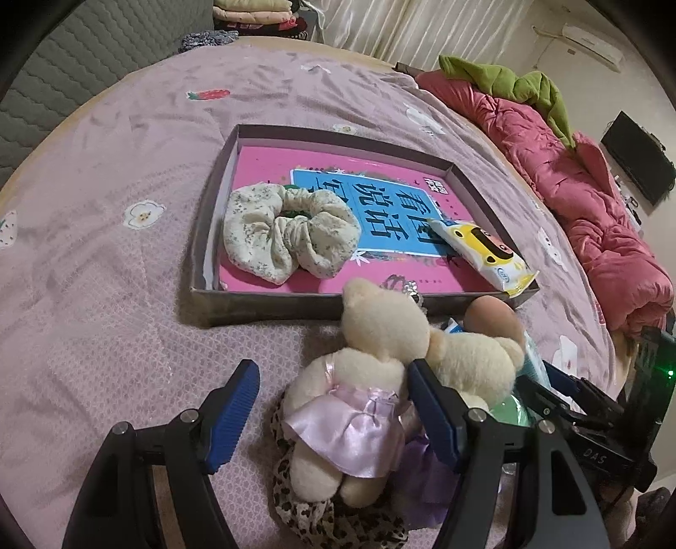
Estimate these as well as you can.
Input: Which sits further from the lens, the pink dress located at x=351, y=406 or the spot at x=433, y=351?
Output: The spot at x=433, y=351
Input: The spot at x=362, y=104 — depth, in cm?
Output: 40.1 cm
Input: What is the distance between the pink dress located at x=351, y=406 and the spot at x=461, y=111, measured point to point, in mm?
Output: 1091 mm
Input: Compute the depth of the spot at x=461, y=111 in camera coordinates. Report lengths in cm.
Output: 72.4 cm
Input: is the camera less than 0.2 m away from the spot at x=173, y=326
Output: Yes
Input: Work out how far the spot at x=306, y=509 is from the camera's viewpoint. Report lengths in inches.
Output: 3.4 in
